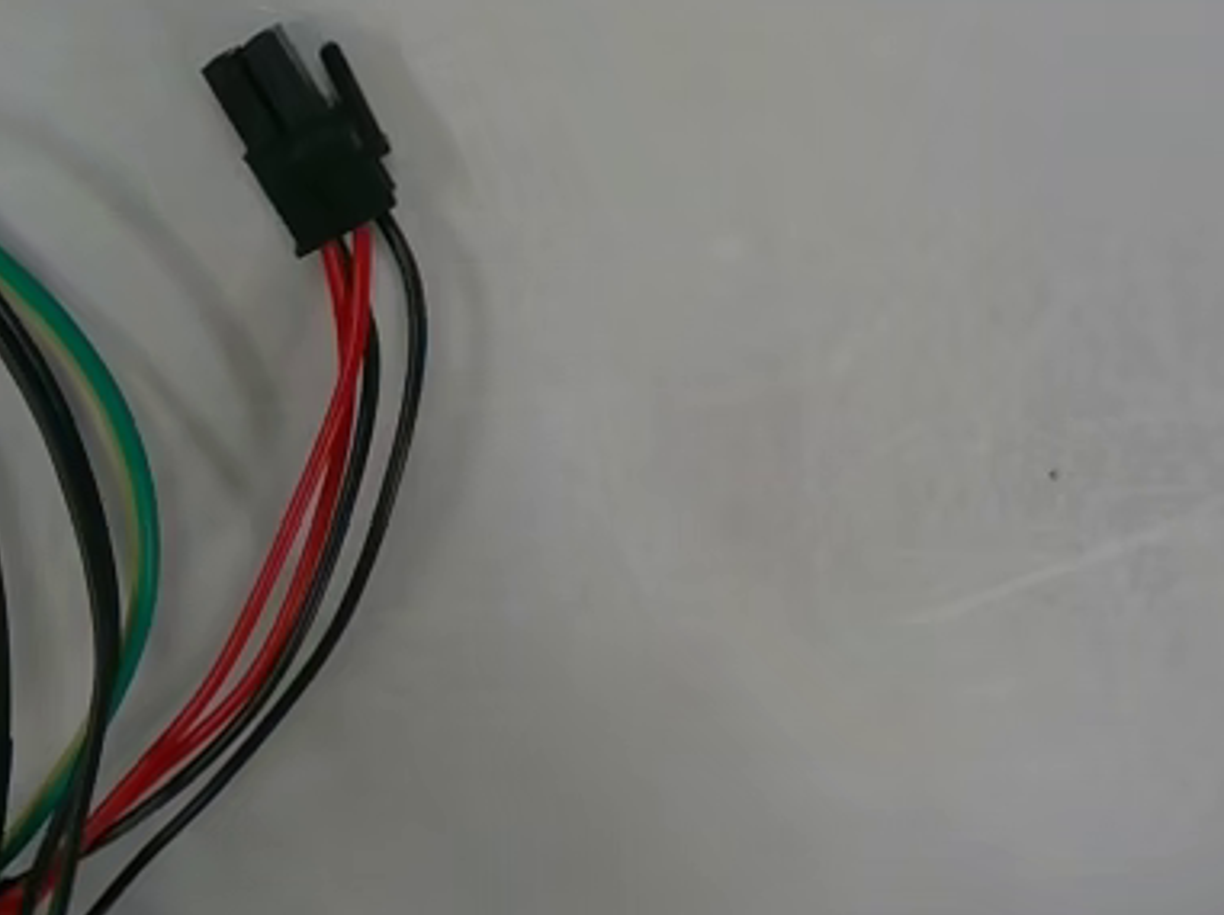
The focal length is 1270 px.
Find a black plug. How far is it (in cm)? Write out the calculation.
Location: (303, 139)
Endpoints: (257, 34), (355, 229)
Span in pixels = sqrt((355 - 257)^2 + (229 - 34)^2) = 218 px
True span ≈ 2.7 cm
Depth = focal length * true span / span in pixels = 1270 * 2.7 / 218 = 15.7 cm
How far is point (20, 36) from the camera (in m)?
0.16
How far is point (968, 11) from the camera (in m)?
0.17
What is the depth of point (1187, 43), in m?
0.18
